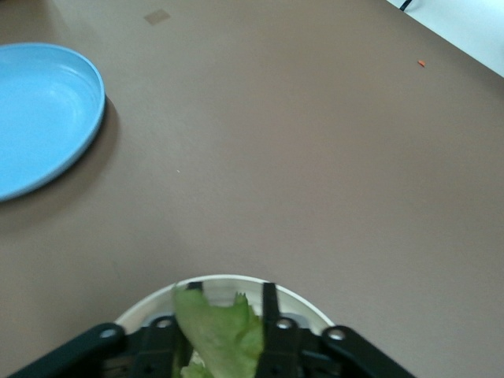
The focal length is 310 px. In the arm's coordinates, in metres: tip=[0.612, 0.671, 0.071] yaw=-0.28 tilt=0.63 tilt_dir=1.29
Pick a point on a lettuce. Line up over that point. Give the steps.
Lettuce: at (224, 335)
Where the gripper would land: (233, 301)
Offset right in the picture ≈ -0.002 m
Offset up in the picture ≈ -0.018 m
Picture right, in the arm's axes = (cos(yaw), sin(yaw)) = (cos(-0.28), sin(-0.28)) = (0.961, -0.276)
Picture up, in the arm's axes = (-sin(yaw), cos(yaw)) = (0.276, 0.961)
Move = offset right * picture right + offset up * picture up = -0.002 * (0.961, -0.276) + (-0.018) * (0.276, 0.961) = (-0.007, -0.017) m
New position = tip + move = (0.612, 0.671) + (-0.007, -0.017) = (0.605, 0.654) m
Distance to move = sqrt((-0.007)^2 + (-0.017)^2) = 0.018 m
Lined up to begin with (within 0.02 m)? 0.018 < 0.02, so yes
